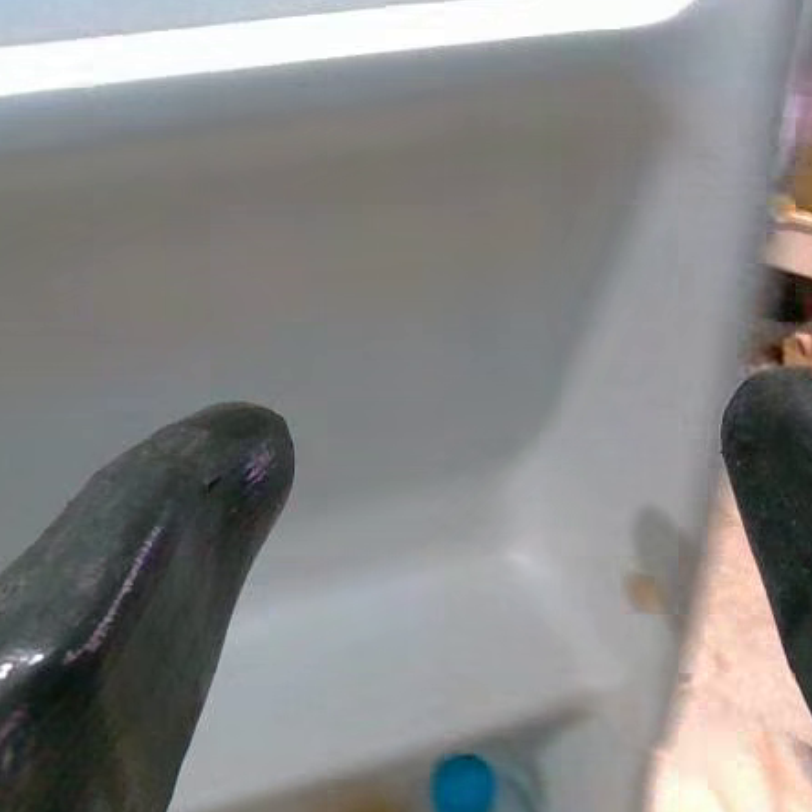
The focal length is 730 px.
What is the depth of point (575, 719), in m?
0.252
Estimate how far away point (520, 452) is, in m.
0.256
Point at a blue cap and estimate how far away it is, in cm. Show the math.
Position in the image: (465, 790)
Endpoints: (430, 792), (496, 792)
Apparent size = 496 − 430 = 66 px
Physical size ≈ 3.4 cm
Depth = focal length × physical size / apparent size = 730 × 3.4 / 66 = 37.6 cm
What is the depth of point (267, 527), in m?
0.096
